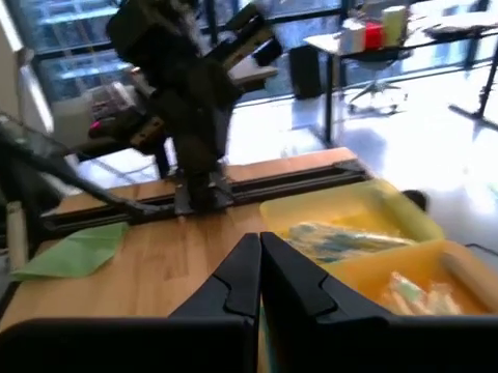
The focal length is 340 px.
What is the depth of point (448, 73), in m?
3.866
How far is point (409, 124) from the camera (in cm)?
301.1
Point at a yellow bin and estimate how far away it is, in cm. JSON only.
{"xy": [366, 206], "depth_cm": 67.4}
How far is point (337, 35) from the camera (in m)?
2.654
